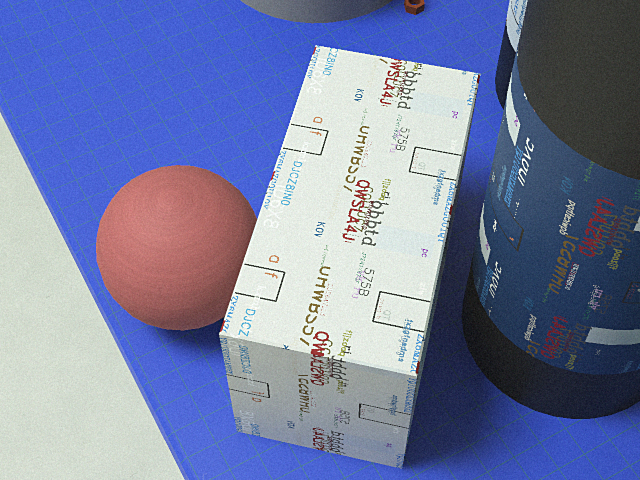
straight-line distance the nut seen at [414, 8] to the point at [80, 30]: 17.3 centimetres
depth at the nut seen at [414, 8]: 53.6 centimetres
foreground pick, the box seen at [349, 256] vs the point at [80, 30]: The box seen at [349, 256]
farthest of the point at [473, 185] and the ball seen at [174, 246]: The point at [473, 185]
